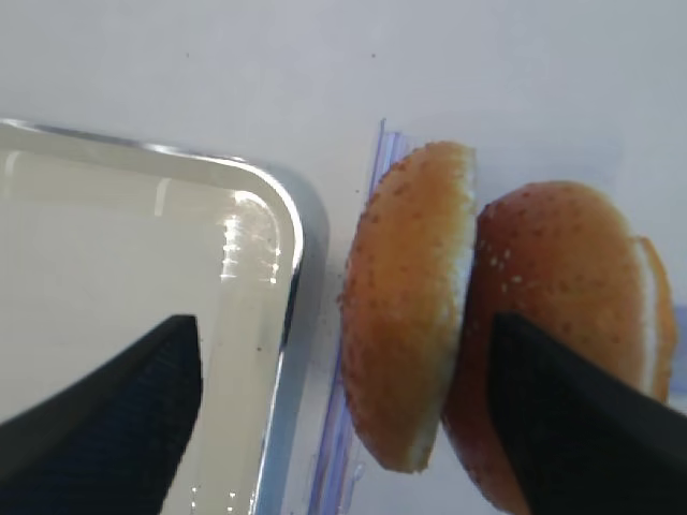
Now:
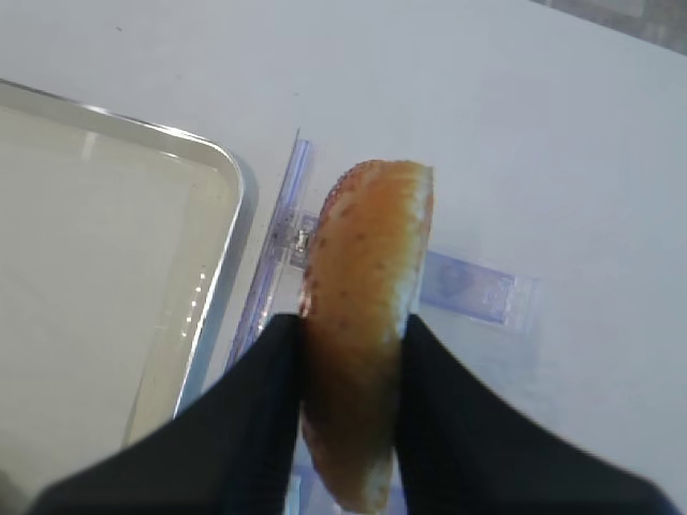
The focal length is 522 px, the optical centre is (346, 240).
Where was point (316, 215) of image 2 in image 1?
hidden
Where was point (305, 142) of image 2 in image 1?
[394, 134]
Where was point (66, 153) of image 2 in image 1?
[35, 199]
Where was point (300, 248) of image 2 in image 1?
hidden
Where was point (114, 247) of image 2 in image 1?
[124, 332]
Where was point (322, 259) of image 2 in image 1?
moved
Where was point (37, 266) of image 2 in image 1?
[23, 370]
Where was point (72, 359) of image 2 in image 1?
hidden
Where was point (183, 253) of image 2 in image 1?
[224, 332]
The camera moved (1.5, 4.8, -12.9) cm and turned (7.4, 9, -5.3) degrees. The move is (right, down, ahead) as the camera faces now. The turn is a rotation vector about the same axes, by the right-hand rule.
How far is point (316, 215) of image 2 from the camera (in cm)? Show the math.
Match in image 1: hidden, so can't triangulate
Estimated depth ≈ 33.4 cm
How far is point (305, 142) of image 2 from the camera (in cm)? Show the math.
Match in image 1: (394, 134)
Lens distortion: small
With the camera's turn undone = (394, 134) rotated by (-7.4, -9, 5.3) degrees = (318, 204)
Disparity in y = 204 - 142 = 62 px
Pixels from centre = 204 - 240 = -36 px
Depth = (focal length * move down - pixels from centre * move ahead) / disparity = (522 * 4.8 - (-36) * (-12.9)) / 62 = (2505.6 - 464.4) / 62 = 2041.2 / 62 = 32.9 cm
